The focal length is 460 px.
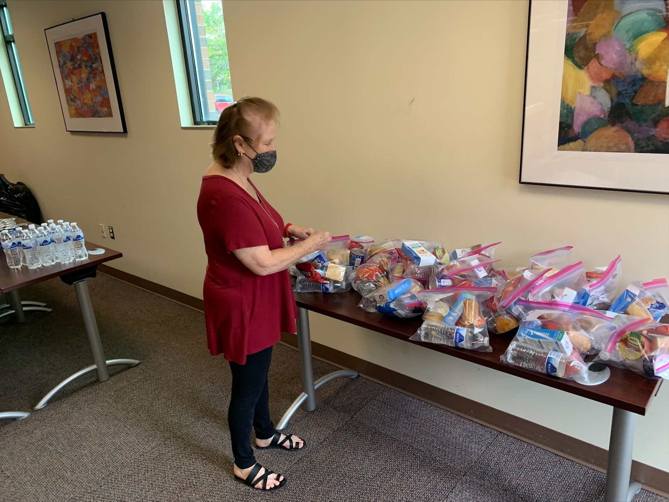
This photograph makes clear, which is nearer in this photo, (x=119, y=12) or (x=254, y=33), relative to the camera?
(x=254, y=33)

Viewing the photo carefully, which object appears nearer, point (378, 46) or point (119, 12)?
point (378, 46)

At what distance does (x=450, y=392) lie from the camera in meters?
2.14

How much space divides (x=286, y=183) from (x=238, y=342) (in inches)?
45.2

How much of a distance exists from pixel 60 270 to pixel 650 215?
7.97ft

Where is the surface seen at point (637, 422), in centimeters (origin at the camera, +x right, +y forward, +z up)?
(108, 165, -61)

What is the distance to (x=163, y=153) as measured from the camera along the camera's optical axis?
123 inches

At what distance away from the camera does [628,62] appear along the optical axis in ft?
4.48

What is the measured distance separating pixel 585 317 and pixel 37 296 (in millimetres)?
3968

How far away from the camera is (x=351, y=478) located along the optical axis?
1.80 metres

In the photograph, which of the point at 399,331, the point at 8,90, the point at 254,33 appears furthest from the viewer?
the point at 8,90

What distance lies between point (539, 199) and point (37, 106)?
437 centimetres

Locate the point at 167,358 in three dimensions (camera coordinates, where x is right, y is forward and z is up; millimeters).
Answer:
(-992, 2740, -640)

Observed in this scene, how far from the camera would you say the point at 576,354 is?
1.21 m

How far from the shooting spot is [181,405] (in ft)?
7.52

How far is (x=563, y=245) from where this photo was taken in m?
1.65

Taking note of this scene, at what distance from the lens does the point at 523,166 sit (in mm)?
1644

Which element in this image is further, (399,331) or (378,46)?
(378,46)

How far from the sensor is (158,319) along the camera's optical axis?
128 inches

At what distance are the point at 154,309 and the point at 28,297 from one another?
3.85 feet

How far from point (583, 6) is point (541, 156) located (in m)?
0.46

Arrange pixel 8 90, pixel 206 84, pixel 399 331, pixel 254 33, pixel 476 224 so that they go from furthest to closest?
pixel 8 90 → pixel 206 84 → pixel 254 33 → pixel 476 224 → pixel 399 331

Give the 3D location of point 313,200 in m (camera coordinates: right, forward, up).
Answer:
(-0.11, 2.37, 0.26)
